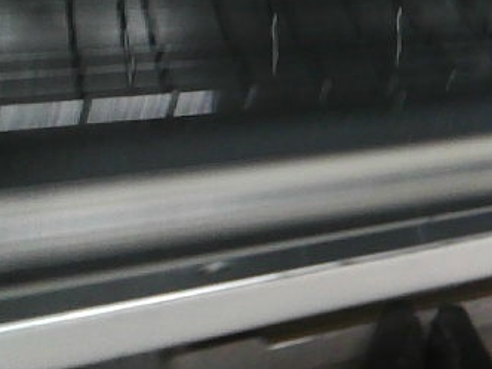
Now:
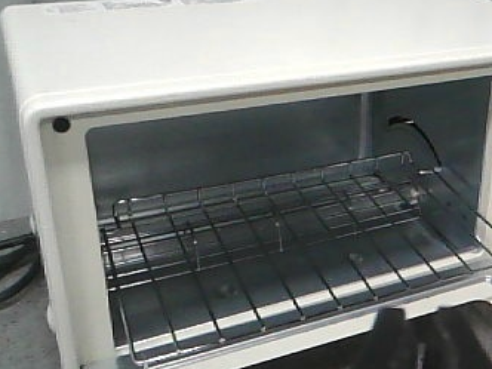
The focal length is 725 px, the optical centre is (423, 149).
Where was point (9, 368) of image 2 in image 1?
out of view
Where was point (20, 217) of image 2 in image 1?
out of view
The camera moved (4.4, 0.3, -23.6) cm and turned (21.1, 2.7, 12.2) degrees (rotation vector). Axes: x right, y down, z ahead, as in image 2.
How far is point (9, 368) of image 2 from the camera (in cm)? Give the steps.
In image 1: out of view, so can't triangulate
Estimated depth: about 46.6 cm
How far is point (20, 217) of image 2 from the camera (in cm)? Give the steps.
In image 1: out of view, so can't triangulate
Estimated depth: about 63.3 cm
